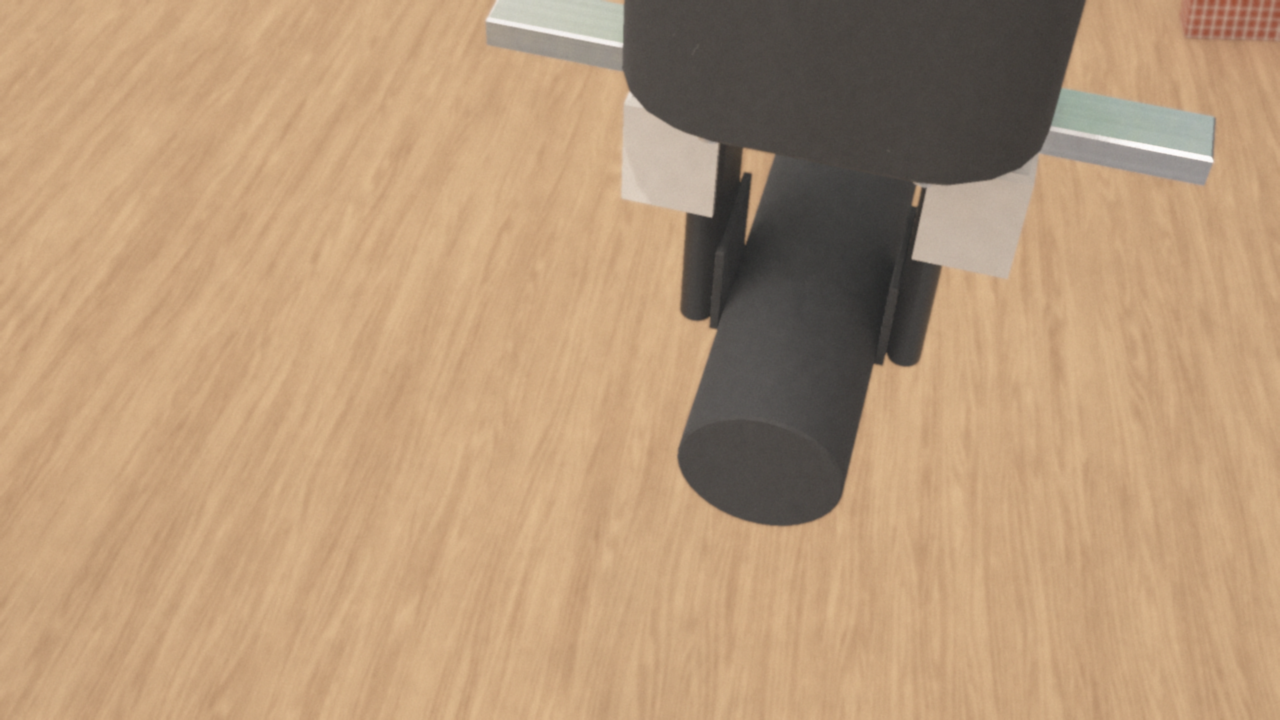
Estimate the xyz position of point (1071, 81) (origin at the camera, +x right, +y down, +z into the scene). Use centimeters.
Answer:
(70.5, -45.5, 268.0)

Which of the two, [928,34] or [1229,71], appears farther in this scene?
[1229,71]

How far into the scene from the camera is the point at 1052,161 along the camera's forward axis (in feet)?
8.131

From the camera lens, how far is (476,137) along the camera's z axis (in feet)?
8.537

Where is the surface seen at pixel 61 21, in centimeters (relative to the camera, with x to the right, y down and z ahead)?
(-106.0, -62.0, 300.7)

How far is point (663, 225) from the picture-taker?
2.373 metres

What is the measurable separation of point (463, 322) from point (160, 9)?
3.990 feet

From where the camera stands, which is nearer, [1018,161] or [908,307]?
[1018,161]

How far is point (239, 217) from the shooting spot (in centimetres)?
243.4

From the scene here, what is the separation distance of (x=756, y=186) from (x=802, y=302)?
2.178 metres

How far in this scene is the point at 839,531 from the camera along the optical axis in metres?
1.845

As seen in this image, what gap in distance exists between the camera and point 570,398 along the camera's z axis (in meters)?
2.057

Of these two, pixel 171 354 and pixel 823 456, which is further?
pixel 171 354

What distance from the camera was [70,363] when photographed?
2155 mm

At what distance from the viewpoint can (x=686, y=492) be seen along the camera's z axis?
190.8cm

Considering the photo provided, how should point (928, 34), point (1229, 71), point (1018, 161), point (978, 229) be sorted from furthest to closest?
point (1229, 71)
point (978, 229)
point (1018, 161)
point (928, 34)

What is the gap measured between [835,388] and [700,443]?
0.083 feet

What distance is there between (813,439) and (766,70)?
6.7cm

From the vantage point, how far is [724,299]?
1.006 ft

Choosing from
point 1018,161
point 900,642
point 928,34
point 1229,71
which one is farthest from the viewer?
point 1229,71

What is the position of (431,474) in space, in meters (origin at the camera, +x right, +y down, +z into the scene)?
(-0.248, 0.136, 1.950)

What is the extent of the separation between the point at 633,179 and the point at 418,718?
4.717ft
